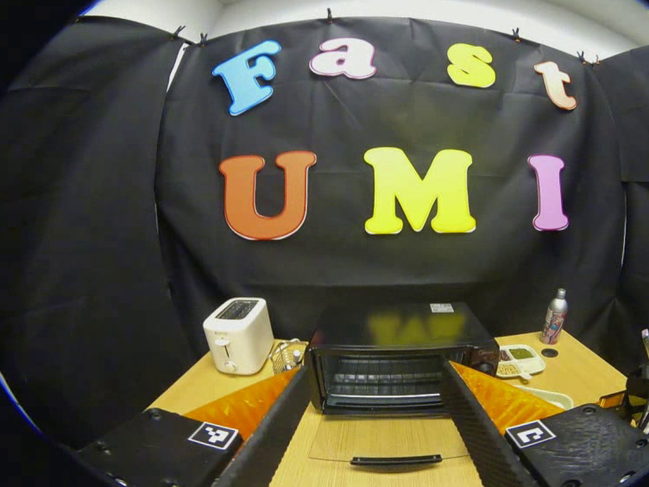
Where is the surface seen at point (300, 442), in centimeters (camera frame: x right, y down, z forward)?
(-6.4, 38.2, 35.7)

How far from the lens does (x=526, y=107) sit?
2.113ft

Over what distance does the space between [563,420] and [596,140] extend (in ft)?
3.759

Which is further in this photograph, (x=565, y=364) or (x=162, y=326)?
(x=162, y=326)

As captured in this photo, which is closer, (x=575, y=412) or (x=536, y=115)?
(x=575, y=412)

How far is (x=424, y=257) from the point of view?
721 millimetres

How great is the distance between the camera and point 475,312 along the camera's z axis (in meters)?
0.705

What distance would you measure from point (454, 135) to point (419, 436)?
34.40 inches

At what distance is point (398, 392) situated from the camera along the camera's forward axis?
433 mm

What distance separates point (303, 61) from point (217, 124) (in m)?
0.366

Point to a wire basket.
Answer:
(286,356)

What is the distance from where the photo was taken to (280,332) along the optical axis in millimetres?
786

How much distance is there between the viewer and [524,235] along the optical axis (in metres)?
0.666

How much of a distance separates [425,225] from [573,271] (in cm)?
57.2

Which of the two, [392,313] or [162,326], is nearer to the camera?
[392,313]

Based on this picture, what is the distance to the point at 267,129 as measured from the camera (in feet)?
2.540

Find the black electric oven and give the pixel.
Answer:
[398,356]

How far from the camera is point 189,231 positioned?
779 mm

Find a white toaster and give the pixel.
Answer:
(238,334)

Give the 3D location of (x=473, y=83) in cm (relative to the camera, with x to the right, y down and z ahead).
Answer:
(45.6, -62.2, 67.2)
